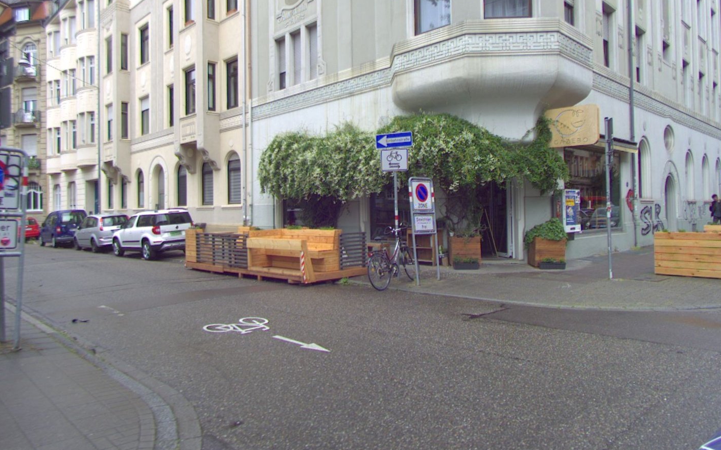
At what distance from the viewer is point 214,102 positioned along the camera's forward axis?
789 inches

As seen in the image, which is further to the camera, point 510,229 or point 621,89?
point 621,89

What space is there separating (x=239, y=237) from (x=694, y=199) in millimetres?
19879

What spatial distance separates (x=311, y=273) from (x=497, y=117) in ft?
18.7

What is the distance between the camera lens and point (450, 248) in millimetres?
12688

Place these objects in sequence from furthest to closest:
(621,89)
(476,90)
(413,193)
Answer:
(621,89), (476,90), (413,193)

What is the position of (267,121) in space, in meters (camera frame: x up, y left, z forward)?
(3.58, 3.34, 17.84)

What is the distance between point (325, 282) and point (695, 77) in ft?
69.9

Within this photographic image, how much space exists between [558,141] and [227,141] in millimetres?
12407

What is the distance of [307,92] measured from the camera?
640 inches

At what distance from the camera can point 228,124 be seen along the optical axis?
64.2ft

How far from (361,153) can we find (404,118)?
4.65 ft

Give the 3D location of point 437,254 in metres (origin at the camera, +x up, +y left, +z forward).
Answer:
(-0.67, -1.84, 12.59)

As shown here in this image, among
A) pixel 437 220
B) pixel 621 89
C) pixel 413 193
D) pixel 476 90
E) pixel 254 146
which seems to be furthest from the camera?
pixel 254 146

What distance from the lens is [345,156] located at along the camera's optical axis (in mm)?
13672

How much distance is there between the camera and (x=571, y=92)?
12.4 m

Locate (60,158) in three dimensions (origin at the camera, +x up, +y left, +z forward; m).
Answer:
(4.47, 20.98, 33.43)

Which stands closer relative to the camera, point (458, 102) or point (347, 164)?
point (458, 102)

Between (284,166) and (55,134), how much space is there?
29.4 m

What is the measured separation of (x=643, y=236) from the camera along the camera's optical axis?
17.4m

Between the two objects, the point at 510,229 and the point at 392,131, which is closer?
the point at 392,131

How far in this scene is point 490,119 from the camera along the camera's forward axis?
1223 centimetres

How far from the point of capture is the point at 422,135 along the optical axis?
11.6 meters
